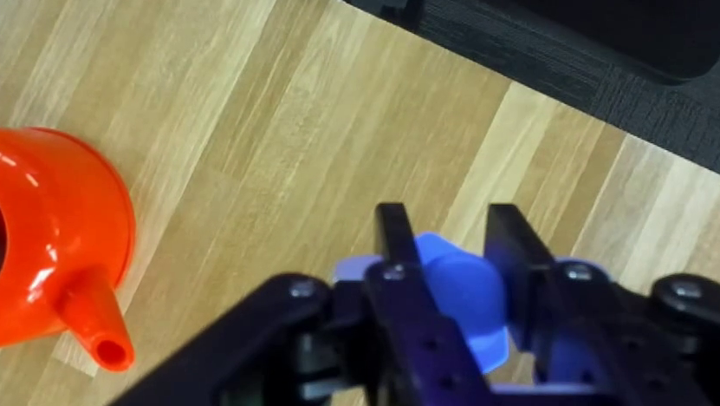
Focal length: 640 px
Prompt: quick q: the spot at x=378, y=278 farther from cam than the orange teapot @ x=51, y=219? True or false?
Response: false

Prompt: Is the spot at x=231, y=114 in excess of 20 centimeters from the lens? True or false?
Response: true

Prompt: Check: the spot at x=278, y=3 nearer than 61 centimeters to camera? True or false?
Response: true

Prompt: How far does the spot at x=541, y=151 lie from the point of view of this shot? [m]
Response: 0.35 meters

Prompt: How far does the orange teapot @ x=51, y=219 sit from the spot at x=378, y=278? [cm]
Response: 21 centimeters

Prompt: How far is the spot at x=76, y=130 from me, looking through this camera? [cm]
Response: 35 centimeters

